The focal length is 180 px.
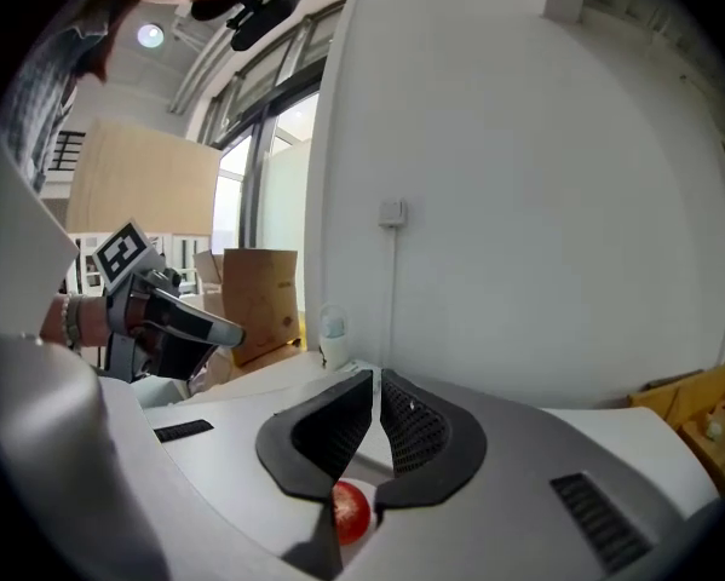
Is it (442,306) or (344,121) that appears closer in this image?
(442,306)

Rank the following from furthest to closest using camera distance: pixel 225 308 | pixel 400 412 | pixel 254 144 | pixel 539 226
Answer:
1. pixel 254 144
2. pixel 225 308
3. pixel 539 226
4. pixel 400 412

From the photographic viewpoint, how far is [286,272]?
79.4 cm

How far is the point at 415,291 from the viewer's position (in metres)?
0.55

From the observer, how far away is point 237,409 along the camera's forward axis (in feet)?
1.17

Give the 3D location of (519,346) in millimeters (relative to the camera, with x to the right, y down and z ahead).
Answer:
(458, 172, 419)

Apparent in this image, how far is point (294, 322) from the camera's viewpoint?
34.03 inches

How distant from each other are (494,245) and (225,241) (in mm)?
2823

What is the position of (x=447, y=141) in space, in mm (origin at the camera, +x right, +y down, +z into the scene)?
(258, -466, 433)

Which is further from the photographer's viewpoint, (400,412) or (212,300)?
(212,300)

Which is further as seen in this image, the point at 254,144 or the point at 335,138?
the point at 254,144

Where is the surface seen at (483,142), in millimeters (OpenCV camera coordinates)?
(357, -446, 384)

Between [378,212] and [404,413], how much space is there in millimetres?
592

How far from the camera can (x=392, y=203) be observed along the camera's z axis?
1.737 feet

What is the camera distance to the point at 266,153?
1.29 metres

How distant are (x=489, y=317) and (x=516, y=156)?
0.49 meters

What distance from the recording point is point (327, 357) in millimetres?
499

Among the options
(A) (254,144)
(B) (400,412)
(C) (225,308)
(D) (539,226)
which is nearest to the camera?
(B) (400,412)

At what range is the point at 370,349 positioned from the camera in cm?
65.8

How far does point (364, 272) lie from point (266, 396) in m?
0.47

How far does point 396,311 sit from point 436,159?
50.7 cm

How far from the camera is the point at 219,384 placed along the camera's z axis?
630 mm

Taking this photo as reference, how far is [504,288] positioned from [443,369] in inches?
12.33
